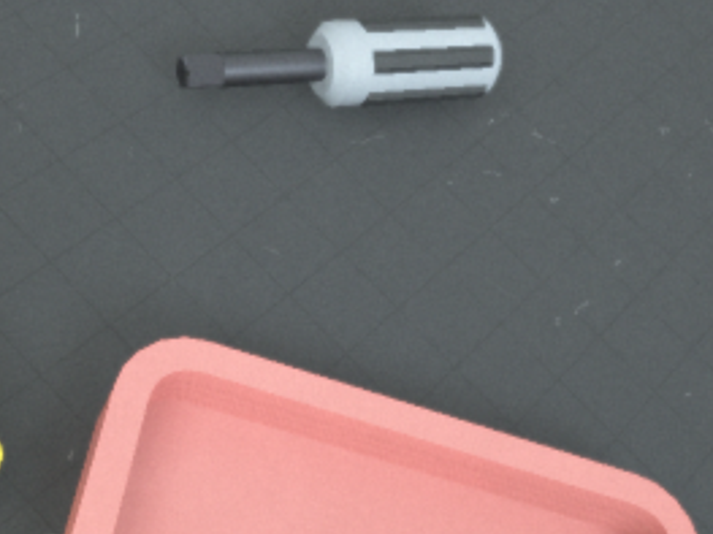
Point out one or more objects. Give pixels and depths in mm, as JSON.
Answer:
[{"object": "screwdriver", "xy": [367, 60], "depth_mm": 333}]

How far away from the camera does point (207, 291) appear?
307 millimetres

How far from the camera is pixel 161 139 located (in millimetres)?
324

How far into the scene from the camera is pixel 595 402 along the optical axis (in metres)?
0.331

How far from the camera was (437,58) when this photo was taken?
341 millimetres

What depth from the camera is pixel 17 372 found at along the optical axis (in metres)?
0.280

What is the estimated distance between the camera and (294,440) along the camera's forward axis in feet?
0.959
